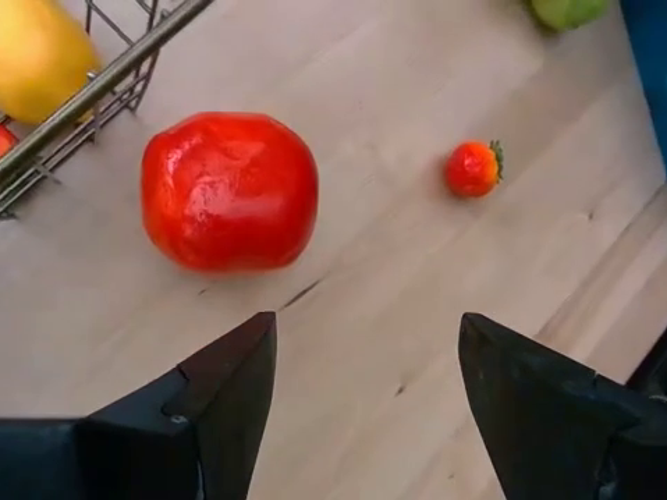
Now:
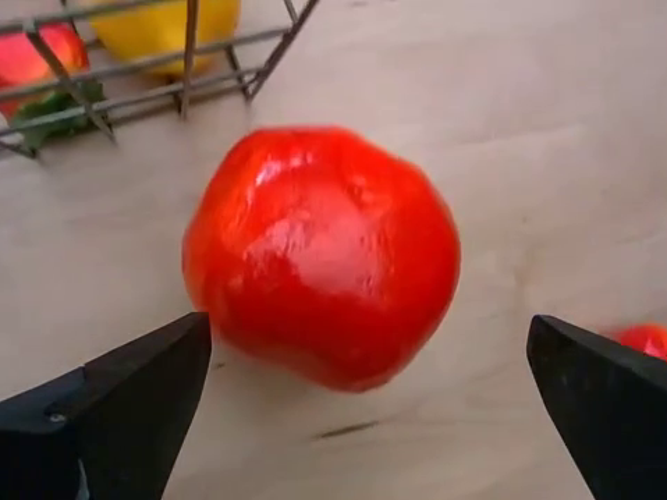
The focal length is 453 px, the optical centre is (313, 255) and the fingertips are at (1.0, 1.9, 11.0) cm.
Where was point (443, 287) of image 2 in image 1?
[308, 183]
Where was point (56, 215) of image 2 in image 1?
[48, 247]
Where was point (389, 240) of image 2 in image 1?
[262, 171]
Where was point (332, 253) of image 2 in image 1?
[233, 193]
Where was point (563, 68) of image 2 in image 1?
out of view
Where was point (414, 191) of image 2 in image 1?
[266, 133]
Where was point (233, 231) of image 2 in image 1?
[171, 206]
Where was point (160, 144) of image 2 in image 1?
[90, 168]
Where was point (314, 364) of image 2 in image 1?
[255, 260]
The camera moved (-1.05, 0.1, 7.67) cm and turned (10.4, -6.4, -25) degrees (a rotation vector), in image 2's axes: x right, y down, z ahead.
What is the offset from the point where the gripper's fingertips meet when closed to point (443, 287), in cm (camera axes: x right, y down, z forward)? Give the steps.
Same point in image 1: (308, 183)
Lens distortion: small
Without the rotation = (308, 183) rotated by (-10.4, 6.4, 25) degrees = (370, 279)
Parallax in x = 370 − 443 = -73 px
Pixels from centre = 370 − 313 = 57 px
Depth = (focal length × move right − pixels from centre × move ahead) / parallax = (453 × (-1.05) − 57 × 7.67) / (-73) = (-475.65 − 437.19) / (-73) = -912.84 / (-73) = 12.5 cm
Right of the camera = (x − centre x) × depth / focal length = (443 − 313) × 12.5 / 453 = 3.6 cm
Down from the camera = (y − centre y) × depth / focal length = (287 − 255) × 12.5 / 453 = 0.9 cm
Offset = (right, down, depth) − fingertips = (3.6, 0.9, 12.5) − (1.0, 1.9, 11.0) = (2.6, -1.0, 1.5) cm
Between the fingers? no
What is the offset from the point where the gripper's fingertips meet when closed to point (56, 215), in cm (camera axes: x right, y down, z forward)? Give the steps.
Same point in image 1: (48, 247)
Lens distortion: small
Without the rotation = (48, 247) rotated by (-10.4, 6.4, 25) degrees = (121, 231)
Parallax in x = 121 − 56 = 65 px
Pixels from centre = 121 − 313 = -192 px
Depth = (focal length × move right − pixels from centre × move ahead) / parallax = (453 × (-1.05) − (-192) × 7.67) / 65 = (-475.65 − (-1472.64)) / 65 = 996.99 / 65 = 15.3 cm
Right of the camera = (x − centre x) × depth / focal length = (56 − 313) × 15.3 / 453 = -8.7 cm
Down from the camera = (y − centre y) × depth / focal length = (215 − 255) × 15.3 / 453 = -1.4 cm
Offset = (right, down, depth) − fingertips = (-8.7, -1.4, 15.3) − (1.0, 1.9, 11.0) = (-9.7, -3.3, 4.3) cm
Between the fingers? no
